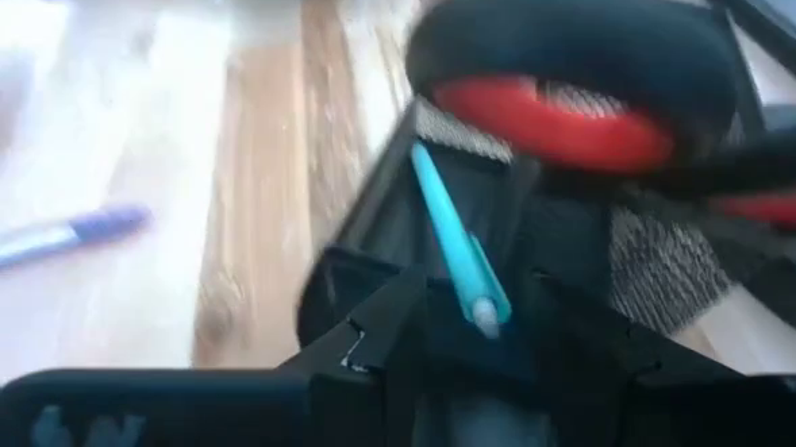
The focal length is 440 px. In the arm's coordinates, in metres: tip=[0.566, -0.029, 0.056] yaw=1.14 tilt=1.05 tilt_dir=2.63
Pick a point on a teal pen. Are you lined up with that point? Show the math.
Teal pen: at (453, 237)
Where the gripper would land, going straight down: (477, 280)
Error right in the image ~ -0.002 m
Error up in the image ~ 0.024 m
Image right, in the arm's axes = (cos(yaw), sin(yaw)) = (cos(1.14), sin(1.14)) = (0.418, 0.909)
Image up, in the arm's axes = (-sin(yaw), cos(yaw)) = (-0.909, 0.418)
Move = error right * image right + error up * image up = -0.002 * (0.418, 0.909) + 0.024 * (-0.909, 0.418) = (-0.023, 0.008) m
Target = tip + move = (0.566, -0.029) + (-0.023, 0.008) = (0.543, -0.021) m
Distance to move = sqrt((-0.023)**2 + 0.008**2) = 0.024 m
Lined up (within 0.02 m)? 0.024 >= 0.02, so no
